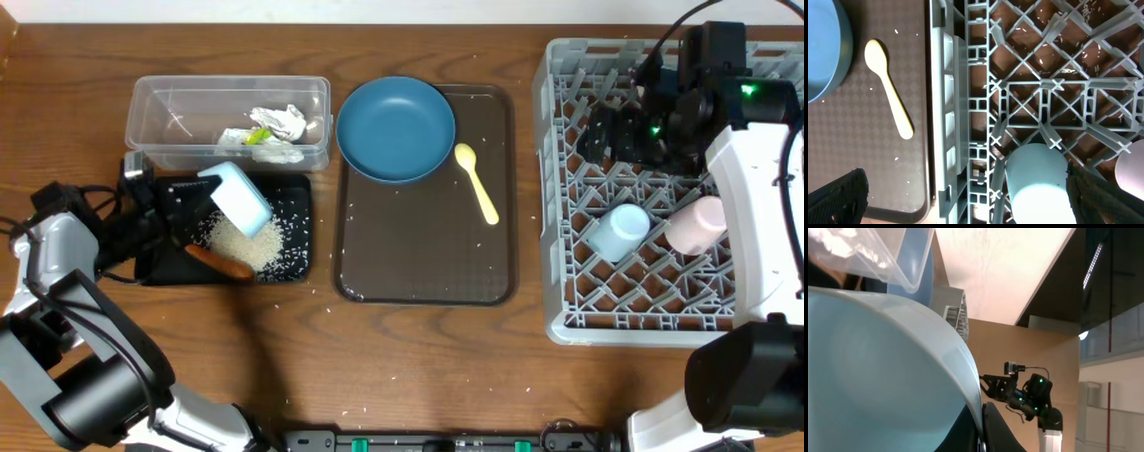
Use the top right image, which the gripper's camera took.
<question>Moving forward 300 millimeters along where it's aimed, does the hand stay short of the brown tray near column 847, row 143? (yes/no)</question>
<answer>no</answer>
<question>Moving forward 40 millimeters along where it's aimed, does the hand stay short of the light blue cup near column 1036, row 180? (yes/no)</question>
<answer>yes</answer>
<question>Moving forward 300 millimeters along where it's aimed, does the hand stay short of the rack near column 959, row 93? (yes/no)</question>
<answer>no</answer>
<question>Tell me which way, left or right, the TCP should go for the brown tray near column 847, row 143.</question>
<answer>left</answer>
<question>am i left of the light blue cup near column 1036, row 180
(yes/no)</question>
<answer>yes</answer>
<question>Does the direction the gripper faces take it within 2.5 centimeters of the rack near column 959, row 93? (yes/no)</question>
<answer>yes</answer>
